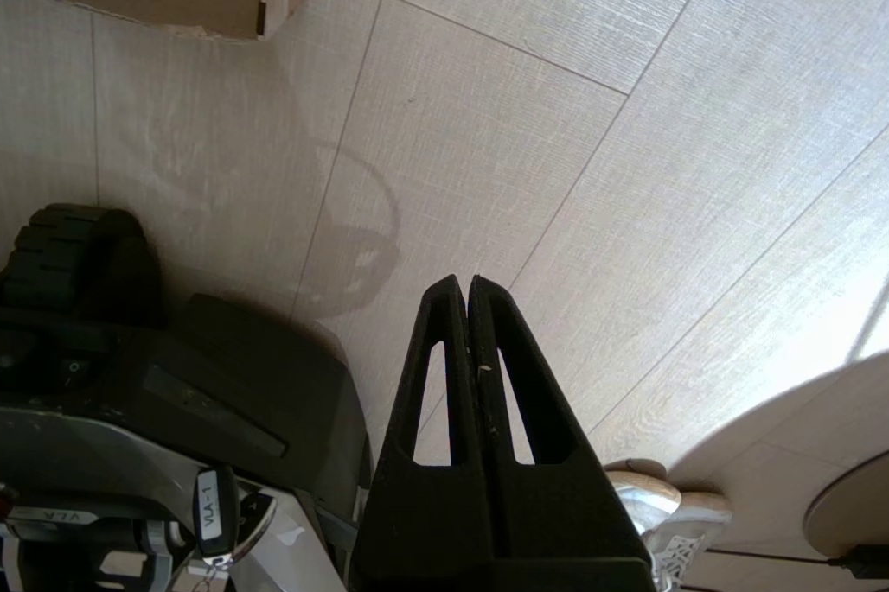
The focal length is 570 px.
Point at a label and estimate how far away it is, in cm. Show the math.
Location: (207, 478)
Edge pixels: (205, 472), (211, 538)
Apparent size = sqrt((211 - 205)^2 + (538 - 472)^2) = 66 px
Actual size: about 4.0 cm
Depth = focal length * actual size / apparent size = 570 * 4.0 / 66 = 34.5 cm
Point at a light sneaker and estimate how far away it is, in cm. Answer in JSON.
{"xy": [649, 495], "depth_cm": 71.5}
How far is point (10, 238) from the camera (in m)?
0.552
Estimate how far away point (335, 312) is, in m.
0.597
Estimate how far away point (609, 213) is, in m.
0.500
